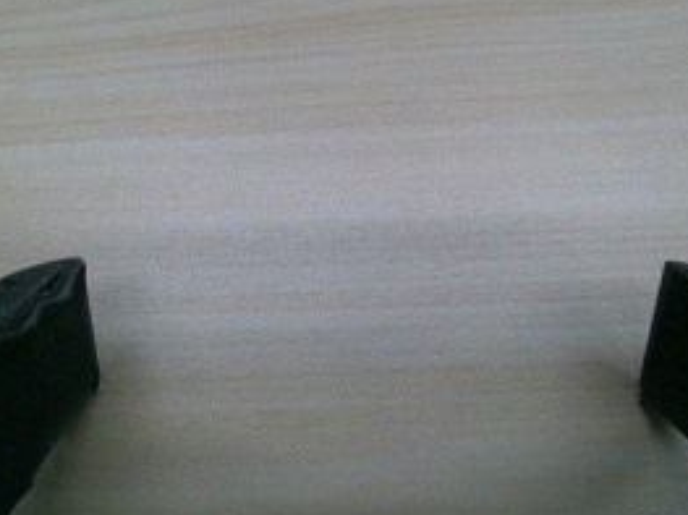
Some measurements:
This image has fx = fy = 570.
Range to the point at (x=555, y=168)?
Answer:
Roughly 117 millimeters
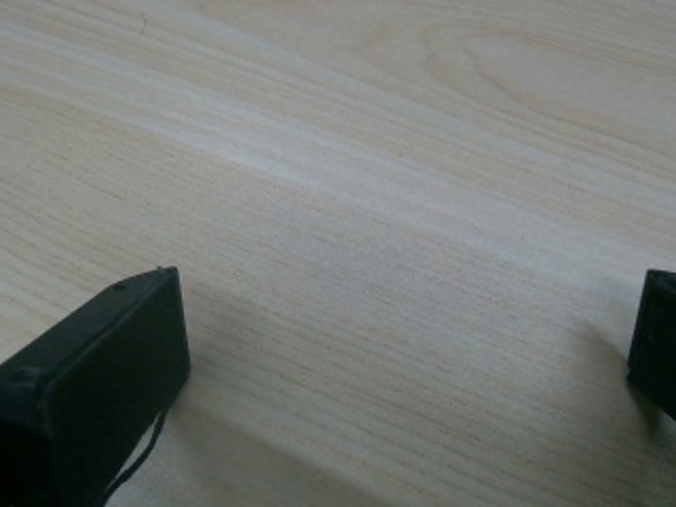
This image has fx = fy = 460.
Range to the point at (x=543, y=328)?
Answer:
Roughly 99 millimeters
